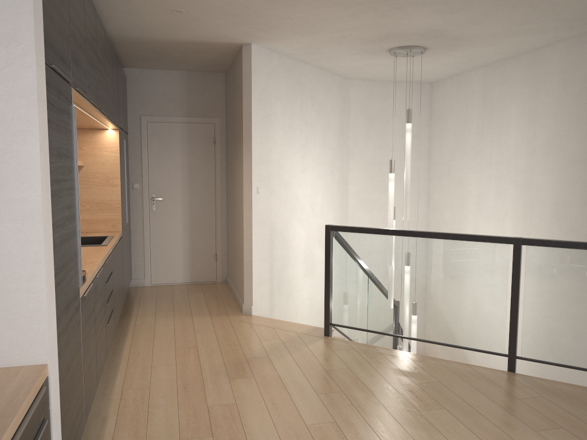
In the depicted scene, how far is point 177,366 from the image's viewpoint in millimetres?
3835

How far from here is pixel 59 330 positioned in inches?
84.0

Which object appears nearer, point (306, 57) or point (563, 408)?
point (563, 408)

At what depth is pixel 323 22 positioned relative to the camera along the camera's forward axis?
4.20 m

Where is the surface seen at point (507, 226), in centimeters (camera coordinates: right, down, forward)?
(236, 7, 563)

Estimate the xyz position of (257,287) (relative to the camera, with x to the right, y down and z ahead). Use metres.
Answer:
(-0.38, 0.70, 5.24)

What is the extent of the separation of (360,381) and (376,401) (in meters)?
0.32

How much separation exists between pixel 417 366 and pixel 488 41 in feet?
10.2

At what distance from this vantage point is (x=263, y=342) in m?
4.38

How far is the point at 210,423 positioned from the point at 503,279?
2308 millimetres

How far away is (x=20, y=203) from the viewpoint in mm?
1856

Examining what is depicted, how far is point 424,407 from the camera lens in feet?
10.5

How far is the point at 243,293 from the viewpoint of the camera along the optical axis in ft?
17.3

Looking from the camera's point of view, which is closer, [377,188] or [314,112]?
[314,112]

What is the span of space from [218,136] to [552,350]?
4.49 meters

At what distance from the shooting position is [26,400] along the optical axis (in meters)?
1.64

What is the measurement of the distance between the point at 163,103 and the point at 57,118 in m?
4.28

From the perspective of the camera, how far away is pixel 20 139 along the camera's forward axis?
184cm

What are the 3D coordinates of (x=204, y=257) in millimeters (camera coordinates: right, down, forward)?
(-1153, 489, 6617)

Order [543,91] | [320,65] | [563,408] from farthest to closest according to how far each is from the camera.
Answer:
[320,65]
[543,91]
[563,408]

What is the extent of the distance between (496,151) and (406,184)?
1.39 meters

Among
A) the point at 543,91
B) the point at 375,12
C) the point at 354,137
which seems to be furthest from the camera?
the point at 354,137
